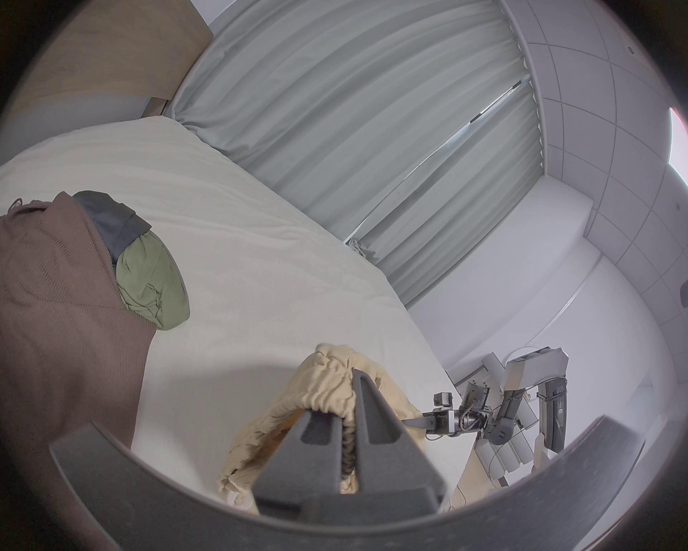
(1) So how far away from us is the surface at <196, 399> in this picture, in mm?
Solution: 157 mm.
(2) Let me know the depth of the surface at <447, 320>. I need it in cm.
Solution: 198.1 cm.
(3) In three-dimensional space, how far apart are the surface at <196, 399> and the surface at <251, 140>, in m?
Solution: 1.095 m.
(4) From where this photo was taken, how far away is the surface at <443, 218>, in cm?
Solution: 153.1 cm.
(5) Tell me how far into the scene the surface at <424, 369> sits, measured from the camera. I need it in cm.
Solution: 75.0 cm.
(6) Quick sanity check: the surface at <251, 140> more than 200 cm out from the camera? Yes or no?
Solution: No.
